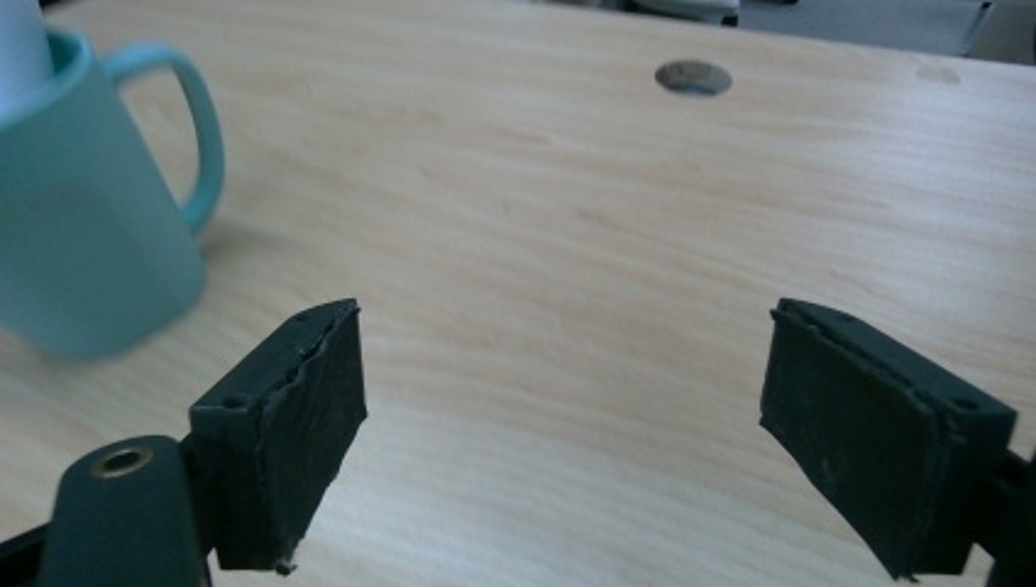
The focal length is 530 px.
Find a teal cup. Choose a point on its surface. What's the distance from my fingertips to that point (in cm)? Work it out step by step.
Where the fingertips would meet: pixel (559, 324), depth ~ 11.2 cm
Teal cup: pixel (101, 270), depth ~ 19.5 cm
Ahead = object depth - fingertip depth = 19.5 - 11.2 = 8.3 cm
Right of the fingertips ~ -16.2 cm
Down from the fingertips ~ -1.5 cm
Distance = sqrt(ahead**2 + right**2 + down**2) = sqrt(8.3**2 + (-16.2)**2 + (-1.5)**2) = 18.3 cm
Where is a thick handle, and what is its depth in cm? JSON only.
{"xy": [138, 57], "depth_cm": 19.1}
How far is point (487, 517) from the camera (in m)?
0.171
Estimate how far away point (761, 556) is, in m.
0.161
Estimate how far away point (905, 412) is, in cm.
6.6
